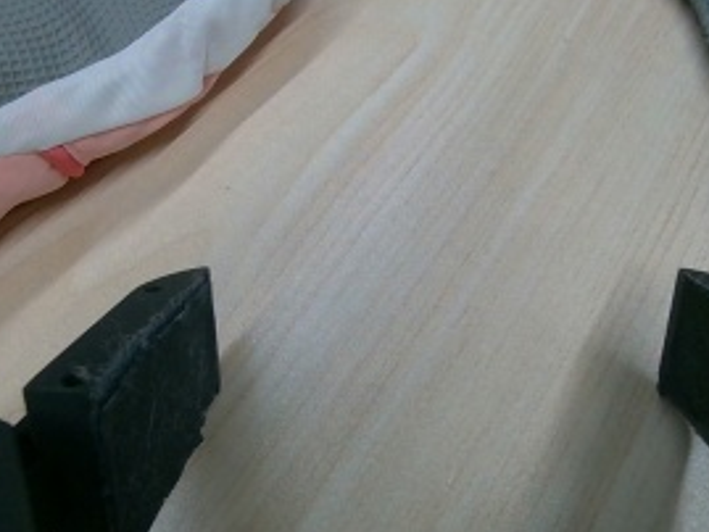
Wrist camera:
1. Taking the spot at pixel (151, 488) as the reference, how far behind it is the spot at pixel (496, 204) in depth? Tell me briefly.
Something like 0.05 meters.
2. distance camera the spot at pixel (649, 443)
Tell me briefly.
I'd estimate 0.10 meters.
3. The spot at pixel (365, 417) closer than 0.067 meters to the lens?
No.
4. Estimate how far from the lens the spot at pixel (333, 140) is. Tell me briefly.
Roughly 0.13 meters.
